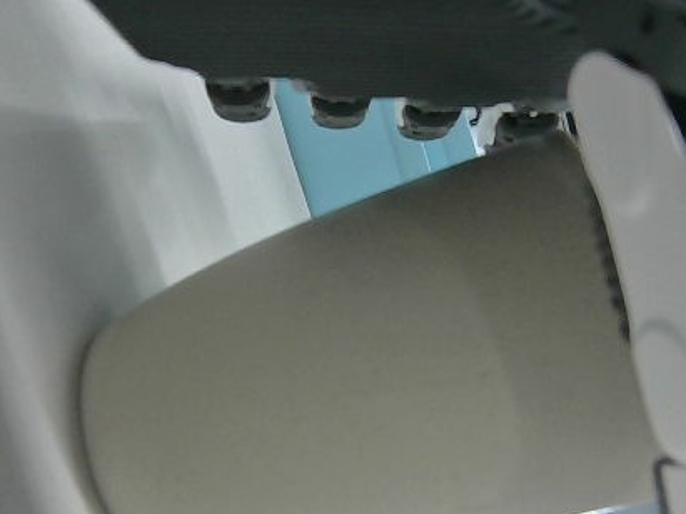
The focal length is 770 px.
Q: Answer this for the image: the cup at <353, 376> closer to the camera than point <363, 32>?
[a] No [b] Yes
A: [a]
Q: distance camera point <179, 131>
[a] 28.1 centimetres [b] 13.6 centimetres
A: [a]
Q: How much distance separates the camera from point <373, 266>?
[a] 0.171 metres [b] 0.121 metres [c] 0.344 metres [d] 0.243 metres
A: [b]
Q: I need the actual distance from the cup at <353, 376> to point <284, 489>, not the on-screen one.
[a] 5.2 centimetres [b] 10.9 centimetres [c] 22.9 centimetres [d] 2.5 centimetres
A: [d]
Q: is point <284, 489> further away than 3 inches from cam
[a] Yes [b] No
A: [a]
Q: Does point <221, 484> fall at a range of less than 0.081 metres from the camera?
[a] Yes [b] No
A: [b]
